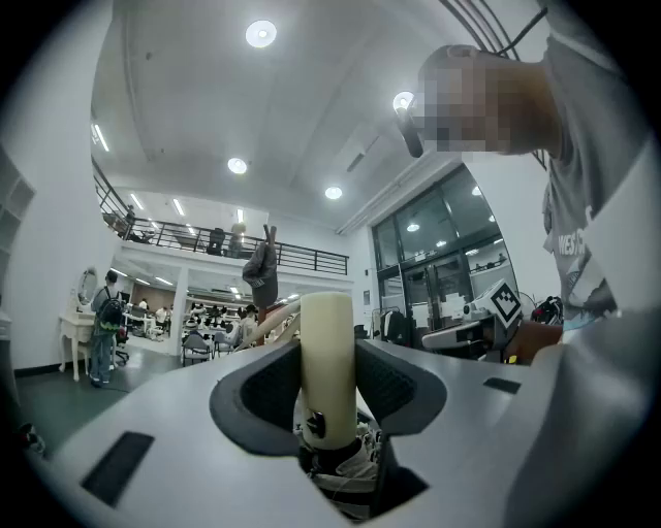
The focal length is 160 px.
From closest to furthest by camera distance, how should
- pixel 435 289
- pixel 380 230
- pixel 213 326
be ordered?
pixel 435 289
pixel 213 326
pixel 380 230

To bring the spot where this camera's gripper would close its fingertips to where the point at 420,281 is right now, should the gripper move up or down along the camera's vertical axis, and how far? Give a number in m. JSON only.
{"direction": "down", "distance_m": 0.361}

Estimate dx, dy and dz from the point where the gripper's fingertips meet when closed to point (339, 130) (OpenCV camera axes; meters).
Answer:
(0.305, -3.393, 3.029)

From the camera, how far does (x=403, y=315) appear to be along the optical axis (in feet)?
11.916

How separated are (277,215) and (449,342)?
5.982m

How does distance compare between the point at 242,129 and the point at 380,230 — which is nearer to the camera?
the point at 242,129

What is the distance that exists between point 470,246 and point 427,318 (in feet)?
6.069

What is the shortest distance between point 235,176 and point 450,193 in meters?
6.172

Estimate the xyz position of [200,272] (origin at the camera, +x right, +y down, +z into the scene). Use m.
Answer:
(-3.581, 0.240, 3.711)

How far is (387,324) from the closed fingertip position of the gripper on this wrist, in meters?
3.860

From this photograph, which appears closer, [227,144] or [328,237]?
[227,144]

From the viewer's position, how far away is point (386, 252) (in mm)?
4778

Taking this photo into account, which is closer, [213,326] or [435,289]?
[435,289]

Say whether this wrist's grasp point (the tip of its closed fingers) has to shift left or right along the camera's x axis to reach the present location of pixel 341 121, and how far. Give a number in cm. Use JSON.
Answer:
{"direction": "right", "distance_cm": 34.2}

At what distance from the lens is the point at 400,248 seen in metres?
4.253

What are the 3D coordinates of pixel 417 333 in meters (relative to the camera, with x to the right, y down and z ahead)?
(2.214, 1.691, 3.274)

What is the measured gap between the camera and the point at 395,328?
130.67 inches

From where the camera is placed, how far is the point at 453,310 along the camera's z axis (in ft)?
8.613

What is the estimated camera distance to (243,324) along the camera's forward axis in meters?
2.637

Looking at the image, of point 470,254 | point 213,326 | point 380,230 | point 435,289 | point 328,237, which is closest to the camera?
point 470,254

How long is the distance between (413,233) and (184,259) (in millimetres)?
6292

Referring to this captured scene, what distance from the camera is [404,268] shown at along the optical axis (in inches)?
155.45

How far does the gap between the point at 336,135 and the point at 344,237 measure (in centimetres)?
390.0

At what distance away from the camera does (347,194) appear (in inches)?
193.67

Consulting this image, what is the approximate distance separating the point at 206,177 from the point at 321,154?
153.29 inches

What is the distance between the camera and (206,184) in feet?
13.779

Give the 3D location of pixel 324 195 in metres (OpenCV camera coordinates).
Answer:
(-0.064, -2.356, 5.015)
